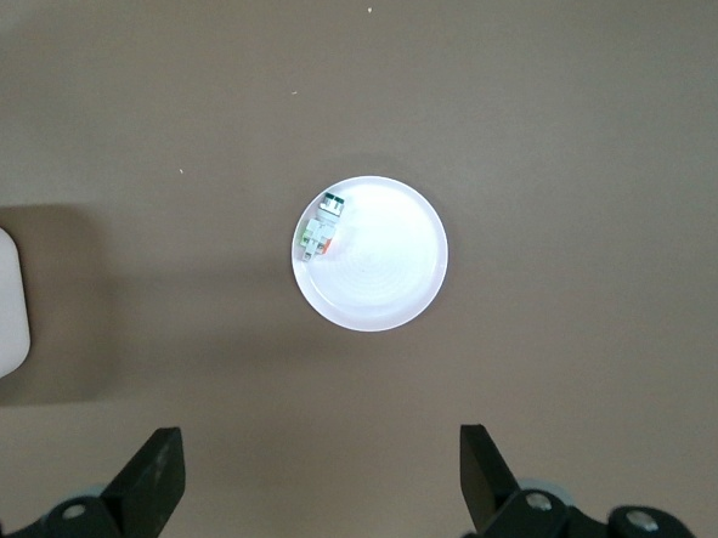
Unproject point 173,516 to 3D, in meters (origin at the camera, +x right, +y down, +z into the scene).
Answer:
(-0.248, 0.331, 0.622)

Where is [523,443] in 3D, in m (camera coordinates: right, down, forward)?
(0.208, 0.222, 0.598)

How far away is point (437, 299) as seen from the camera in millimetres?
581

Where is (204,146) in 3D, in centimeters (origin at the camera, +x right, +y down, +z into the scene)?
(-18.8, -15.0, 56.7)

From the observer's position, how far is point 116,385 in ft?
1.988

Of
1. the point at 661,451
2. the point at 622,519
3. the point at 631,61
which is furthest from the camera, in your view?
the point at 661,451

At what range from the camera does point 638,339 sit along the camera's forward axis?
1.897 ft

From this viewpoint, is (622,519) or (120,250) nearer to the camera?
(622,519)

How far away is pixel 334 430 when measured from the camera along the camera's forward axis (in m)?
0.604

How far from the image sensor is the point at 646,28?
53.7 cm

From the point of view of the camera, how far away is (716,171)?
0.552m

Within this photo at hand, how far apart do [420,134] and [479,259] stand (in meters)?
0.166

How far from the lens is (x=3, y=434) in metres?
0.618

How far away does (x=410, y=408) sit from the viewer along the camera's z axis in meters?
0.598

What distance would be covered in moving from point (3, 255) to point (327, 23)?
0.474 meters

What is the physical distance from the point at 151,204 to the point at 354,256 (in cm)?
26.0

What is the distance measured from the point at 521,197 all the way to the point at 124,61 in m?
0.506

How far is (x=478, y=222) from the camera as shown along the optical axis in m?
0.568

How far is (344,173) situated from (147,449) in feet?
1.531

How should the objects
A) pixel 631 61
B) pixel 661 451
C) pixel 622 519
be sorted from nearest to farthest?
pixel 622 519
pixel 631 61
pixel 661 451

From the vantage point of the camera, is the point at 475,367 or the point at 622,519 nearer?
the point at 622,519

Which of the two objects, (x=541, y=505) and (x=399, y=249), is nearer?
(x=541, y=505)

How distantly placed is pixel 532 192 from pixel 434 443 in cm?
33.6
